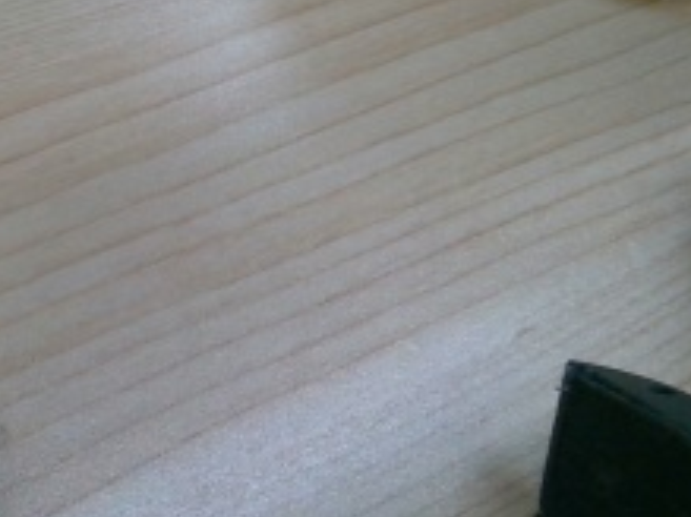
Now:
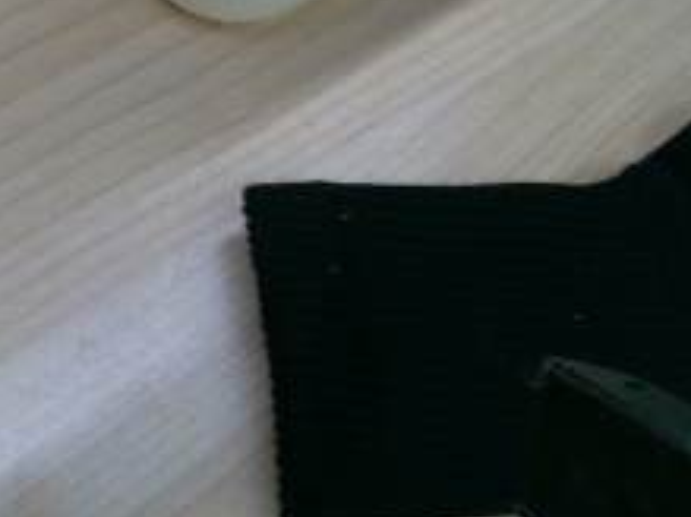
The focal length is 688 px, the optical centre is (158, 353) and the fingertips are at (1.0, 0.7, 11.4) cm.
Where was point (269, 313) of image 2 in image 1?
out of view
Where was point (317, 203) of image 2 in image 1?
out of view
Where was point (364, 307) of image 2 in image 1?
out of view
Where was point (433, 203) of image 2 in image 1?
out of view
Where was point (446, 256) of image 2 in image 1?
out of view
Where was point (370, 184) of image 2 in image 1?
out of view
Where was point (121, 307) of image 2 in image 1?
[568, 292]
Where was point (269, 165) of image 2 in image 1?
out of view
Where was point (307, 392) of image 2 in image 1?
out of view
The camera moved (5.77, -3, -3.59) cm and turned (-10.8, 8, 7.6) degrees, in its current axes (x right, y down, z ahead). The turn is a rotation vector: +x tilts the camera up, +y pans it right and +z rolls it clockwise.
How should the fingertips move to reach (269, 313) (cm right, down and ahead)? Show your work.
In image 1: out of view, so can't triangulate
Depth by eye: about 14.9 cm
Right of the camera = (x - centre x) * depth / focal length = (269 - 158) * 14.9 / 688 = 2.4 cm
Down from the camera = (y - centre y) * depth / focal length = (313 - 353) * 14.9 / 688 = -0.9 cm
Offset = (right, down, depth) - fingertips = (2.4, -0.9, 14.9) - (1.0, 0.7, 11.4) = (1.4, -1.6, 3.5) cm
Between the fingers? no
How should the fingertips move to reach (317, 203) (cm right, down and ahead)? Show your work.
In image 1: out of view, so can't triangulate
Depth by eye: about 15.4 cm
Right of the camera = (x - centre x) * depth / focal length = (317 - 158) * 15.4 / 688 = 3.6 cm
Down from the camera = (y - centre y) * depth / focal length = (203 - 353) * 15.4 / 688 = -3.4 cm
Offset = (right, down, depth) - fingertips = (3.6, -3.4, 15.4) - (1.0, 0.7, 11.4) = (2.6, -4.1, 4.0) cm
Between the fingers? no
